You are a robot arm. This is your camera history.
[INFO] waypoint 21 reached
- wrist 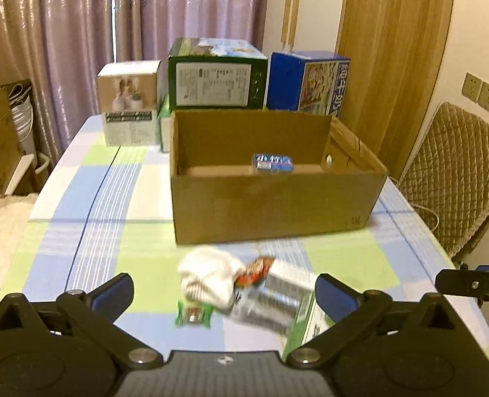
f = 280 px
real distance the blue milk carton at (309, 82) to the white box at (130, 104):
408 millimeters
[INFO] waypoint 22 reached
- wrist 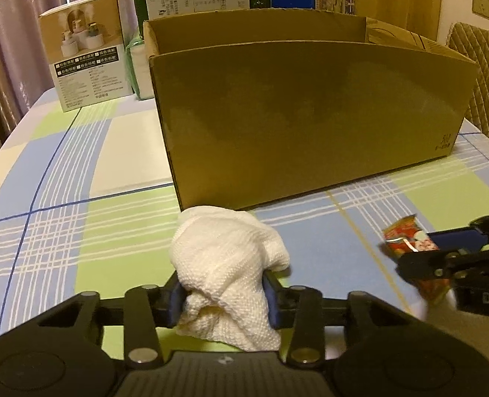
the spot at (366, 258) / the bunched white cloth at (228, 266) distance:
119 millimeters
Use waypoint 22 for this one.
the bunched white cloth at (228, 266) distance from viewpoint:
120 millimeters
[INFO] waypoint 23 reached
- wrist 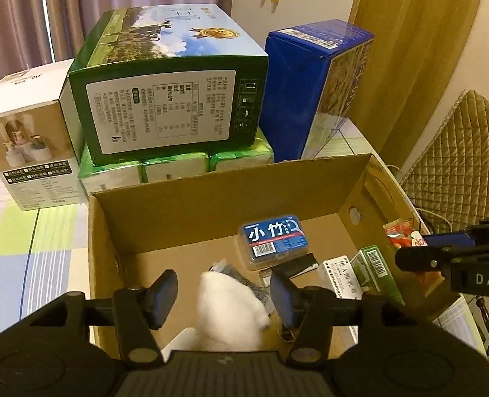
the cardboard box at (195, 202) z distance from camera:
293 millimeters
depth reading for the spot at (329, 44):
318 millimeters
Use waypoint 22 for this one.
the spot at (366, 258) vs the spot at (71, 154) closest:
The spot at (366, 258)
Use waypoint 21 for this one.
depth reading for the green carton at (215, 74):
521 millimeters
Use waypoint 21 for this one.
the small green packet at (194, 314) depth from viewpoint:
316 millimeters
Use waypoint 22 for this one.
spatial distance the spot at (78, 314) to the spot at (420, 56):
265 millimeters
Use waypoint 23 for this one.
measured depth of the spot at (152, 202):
270 millimeters
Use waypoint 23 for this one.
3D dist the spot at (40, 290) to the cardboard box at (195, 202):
244 millimeters
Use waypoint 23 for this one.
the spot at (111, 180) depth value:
308 millimeters
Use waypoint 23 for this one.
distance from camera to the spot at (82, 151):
326 millimeters
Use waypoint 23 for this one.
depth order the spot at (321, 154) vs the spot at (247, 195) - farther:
The spot at (321, 154)
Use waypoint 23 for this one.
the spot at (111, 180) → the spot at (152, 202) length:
81 millimeters
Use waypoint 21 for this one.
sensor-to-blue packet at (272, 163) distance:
557 millimeters
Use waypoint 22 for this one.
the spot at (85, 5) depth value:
287 millimeters
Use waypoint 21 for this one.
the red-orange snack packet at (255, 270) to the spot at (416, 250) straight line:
330 millimeters
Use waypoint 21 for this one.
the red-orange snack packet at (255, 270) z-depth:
368 millimeters
